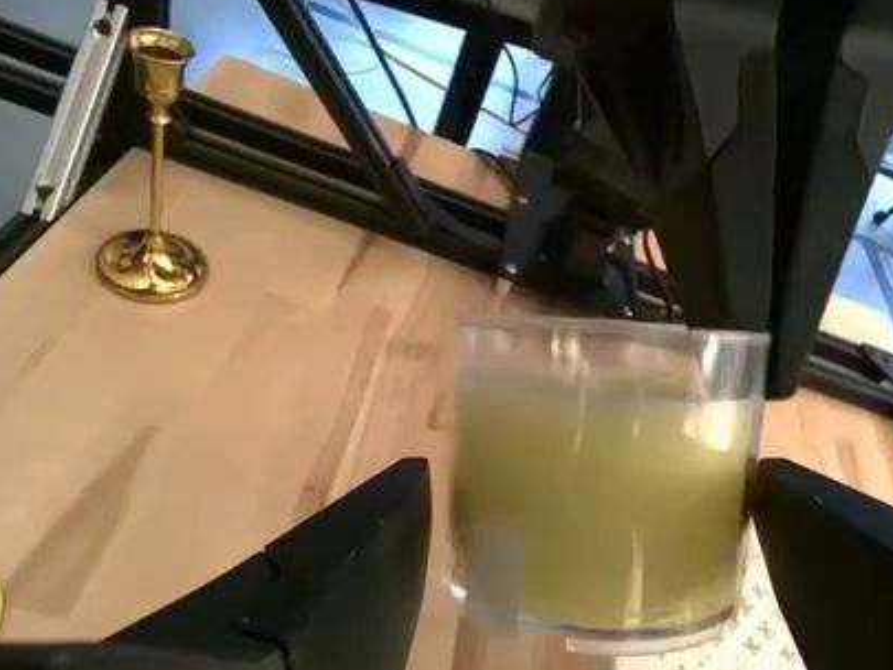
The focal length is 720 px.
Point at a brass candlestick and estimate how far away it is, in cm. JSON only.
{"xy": [151, 263], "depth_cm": 46.5}
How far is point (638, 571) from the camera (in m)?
0.095
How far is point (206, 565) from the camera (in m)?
0.362
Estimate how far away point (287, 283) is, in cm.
51.5
